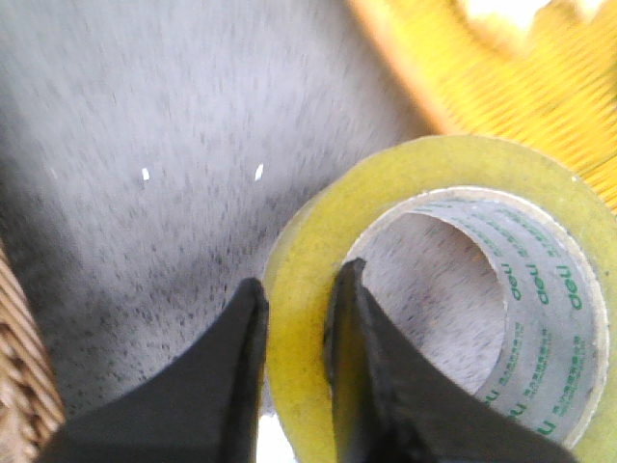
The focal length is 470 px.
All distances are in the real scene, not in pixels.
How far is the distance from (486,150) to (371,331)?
6.2 cm

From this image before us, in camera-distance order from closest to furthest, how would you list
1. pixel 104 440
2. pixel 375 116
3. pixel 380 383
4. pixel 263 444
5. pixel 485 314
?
1. pixel 104 440
2. pixel 380 383
3. pixel 263 444
4. pixel 485 314
5. pixel 375 116

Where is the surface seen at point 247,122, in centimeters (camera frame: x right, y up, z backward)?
(-3.7, 5.2, -27.8)

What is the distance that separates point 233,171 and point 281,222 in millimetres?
40

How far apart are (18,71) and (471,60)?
26.6 cm

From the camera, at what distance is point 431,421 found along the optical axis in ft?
0.208

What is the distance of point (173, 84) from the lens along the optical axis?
0.278m

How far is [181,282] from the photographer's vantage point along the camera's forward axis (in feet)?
0.822

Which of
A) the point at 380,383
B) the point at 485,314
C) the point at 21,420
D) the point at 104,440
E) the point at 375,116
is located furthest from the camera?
the point at 375,116

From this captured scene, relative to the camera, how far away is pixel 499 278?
0.565 ft

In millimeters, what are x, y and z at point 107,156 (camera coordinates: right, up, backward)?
(-111, 29, -262)

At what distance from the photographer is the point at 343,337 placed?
10.5 cm

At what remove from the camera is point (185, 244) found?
25.6 centimetres

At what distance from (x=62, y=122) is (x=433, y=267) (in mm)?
223

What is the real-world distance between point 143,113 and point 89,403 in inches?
6.08

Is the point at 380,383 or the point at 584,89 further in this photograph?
the point at 584,89

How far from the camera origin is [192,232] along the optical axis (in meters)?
0.258

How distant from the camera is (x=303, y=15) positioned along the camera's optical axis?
0.982 ft

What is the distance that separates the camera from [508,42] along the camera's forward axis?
0.289m

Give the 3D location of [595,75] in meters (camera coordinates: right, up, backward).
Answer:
(0.180, 0.085, -0.301)

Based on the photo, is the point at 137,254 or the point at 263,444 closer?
the point at 263,444

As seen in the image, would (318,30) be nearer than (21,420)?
No
